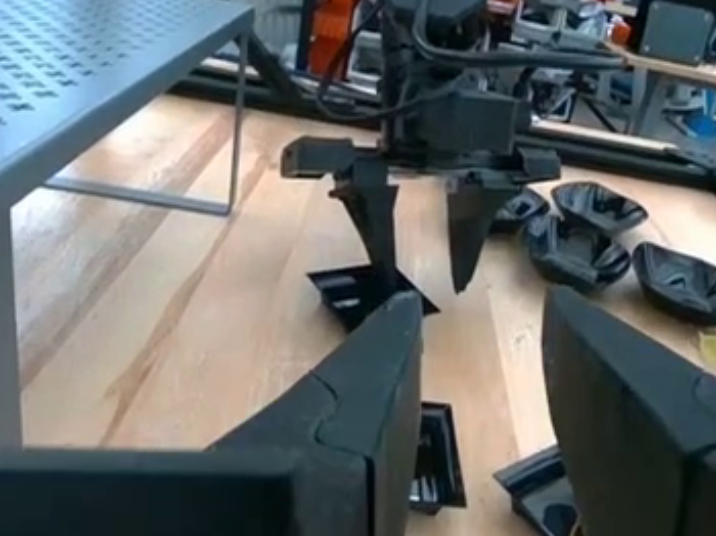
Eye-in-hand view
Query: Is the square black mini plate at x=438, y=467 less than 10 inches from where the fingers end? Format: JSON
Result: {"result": true}
